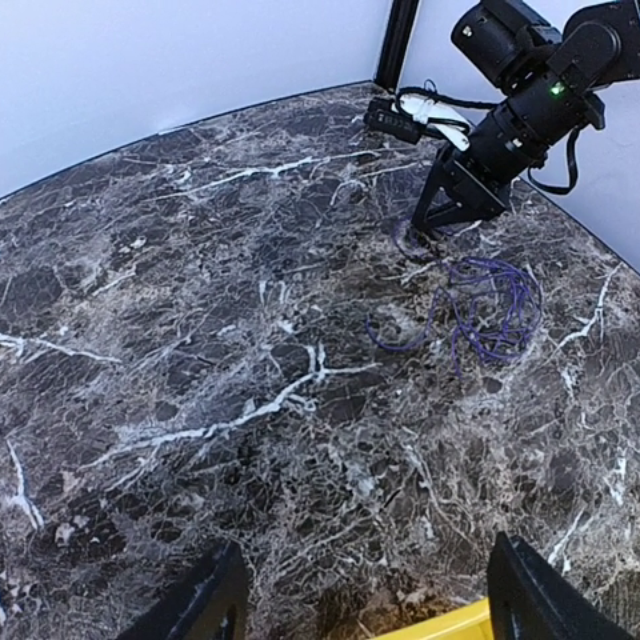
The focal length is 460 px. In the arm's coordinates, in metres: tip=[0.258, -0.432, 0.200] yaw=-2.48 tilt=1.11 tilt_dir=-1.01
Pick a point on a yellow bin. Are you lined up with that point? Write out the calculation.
Yellow bin: pixel (468, 623)
Going straight down, the gripper lands at: (304, 607)
Error right in the picture ≈ 0.069 m
Error up in the picture ≈ -0.013 m
Picture right, in the arm's axes = (cos(yaw), sin(yaw)) = (cos(-2.48), sin(-2.48)) = (-0.789, -0.614)
Picture up, in the arm's axes = (-sin(yaw), cos(yaw)) = (0.614, -0.789)
Move = error right · picture right + error up · picture up = 0.069 · (-0.789, -0.614) + (-0.013) · (0.614, -0.789) = (-0.062, -0.032) m
Goal = tip + move = (0.258, -0.432) + (-0.062, -0.032) = (0.196, -0.464) m
Length of the move = √((-0.062)² + (-0.032)²) = 0.070 m
Lined up (within 0.02 m)? 0.070 ≥ 0.02, so no
